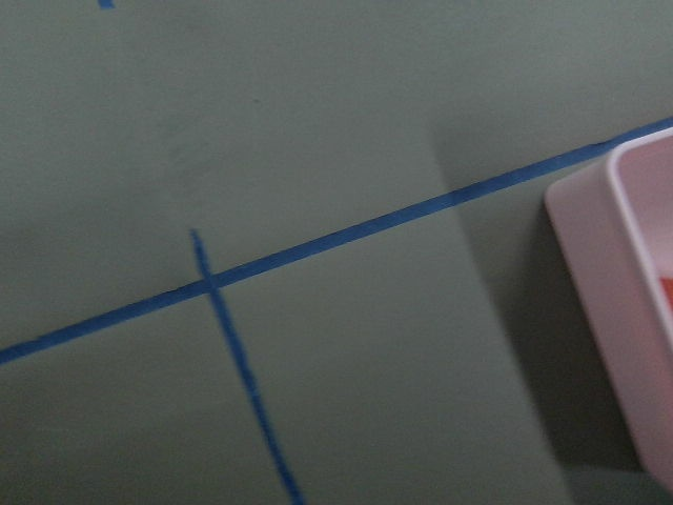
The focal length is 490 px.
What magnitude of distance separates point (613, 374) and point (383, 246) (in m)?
0.18

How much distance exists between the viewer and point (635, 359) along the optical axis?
11.78 inches

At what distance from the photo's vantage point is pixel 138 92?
349 mm

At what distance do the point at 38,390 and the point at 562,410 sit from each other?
37.7 centimetres

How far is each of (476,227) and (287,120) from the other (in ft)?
0.51

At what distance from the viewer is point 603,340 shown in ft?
1.11

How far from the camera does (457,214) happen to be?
352 mm

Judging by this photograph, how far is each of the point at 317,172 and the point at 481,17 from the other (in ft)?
0.53

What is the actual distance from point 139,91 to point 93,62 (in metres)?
0.04

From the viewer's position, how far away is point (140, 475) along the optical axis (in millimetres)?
350

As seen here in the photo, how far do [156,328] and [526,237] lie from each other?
27.3cm

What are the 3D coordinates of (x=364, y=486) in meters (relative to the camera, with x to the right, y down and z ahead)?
(0.020, 0.167, 0.353)

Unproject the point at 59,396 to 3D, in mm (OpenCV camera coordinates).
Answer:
(-199, 101, 349)

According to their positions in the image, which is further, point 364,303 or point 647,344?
point 364,303

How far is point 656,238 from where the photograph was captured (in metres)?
0.35

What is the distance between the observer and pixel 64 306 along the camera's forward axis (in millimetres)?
349

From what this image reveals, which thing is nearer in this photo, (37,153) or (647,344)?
(647,344)

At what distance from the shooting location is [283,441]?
0.35 meters

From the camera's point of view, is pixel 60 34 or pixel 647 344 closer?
pixel 647 344

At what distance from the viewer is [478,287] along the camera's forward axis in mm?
352

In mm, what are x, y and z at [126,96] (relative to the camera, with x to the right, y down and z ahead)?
(-150, -114, 349)
